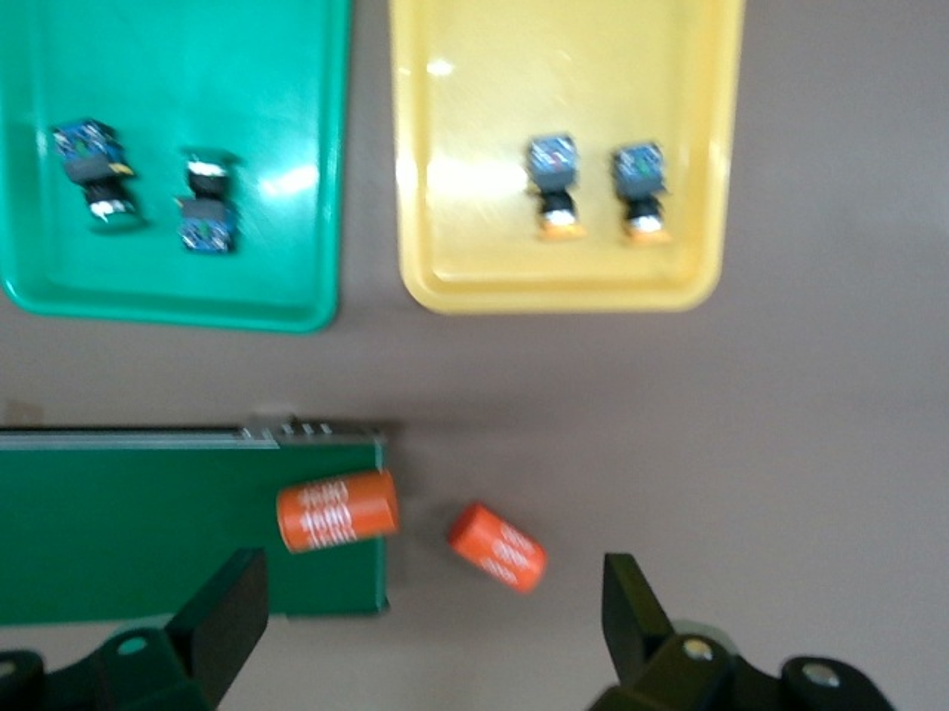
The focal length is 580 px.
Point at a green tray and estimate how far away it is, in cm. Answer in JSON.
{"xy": [242, 77], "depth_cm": 44.2}
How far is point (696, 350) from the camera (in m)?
0.524
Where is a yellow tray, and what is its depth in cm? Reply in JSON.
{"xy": [496, 74], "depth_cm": 45.8}
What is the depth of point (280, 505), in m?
0.435
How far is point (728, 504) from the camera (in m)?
0.561
